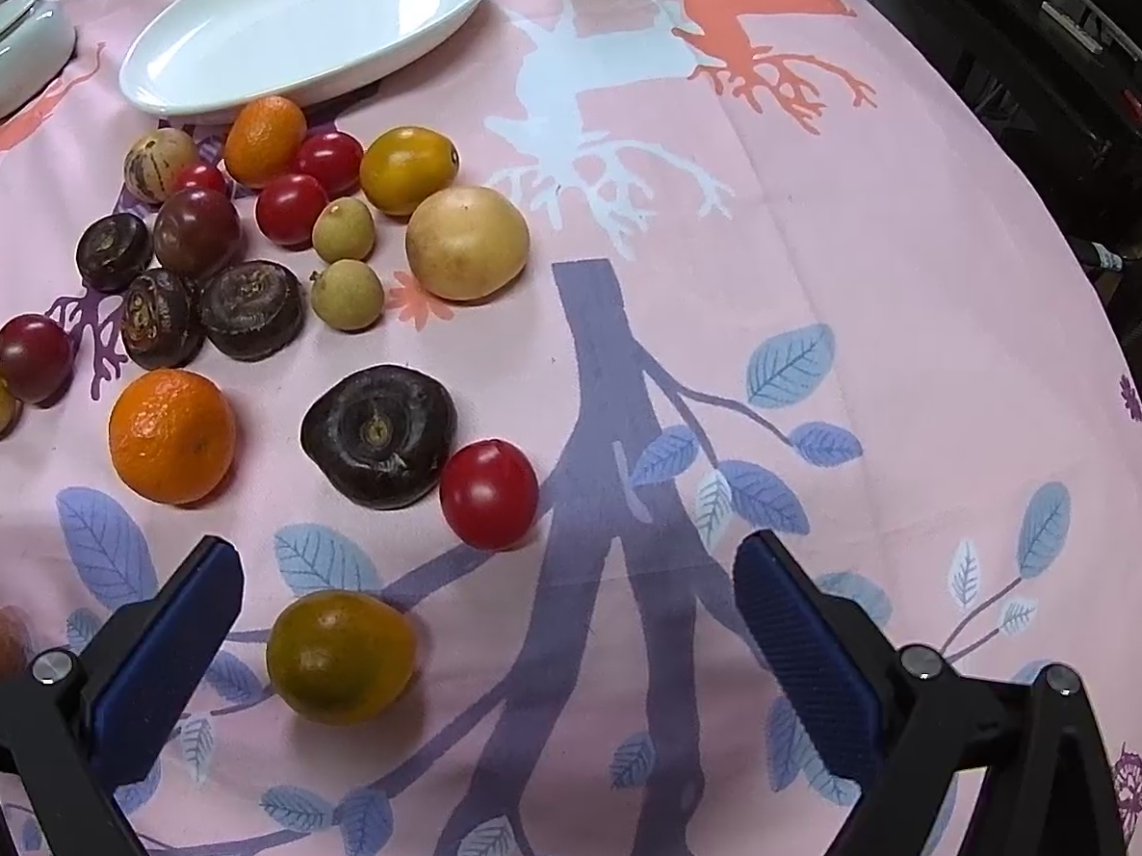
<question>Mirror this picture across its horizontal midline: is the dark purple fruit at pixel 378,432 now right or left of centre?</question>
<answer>left</answer>
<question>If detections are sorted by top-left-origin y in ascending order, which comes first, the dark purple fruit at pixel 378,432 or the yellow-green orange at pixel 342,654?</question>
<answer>the dark purple fruit</answer>
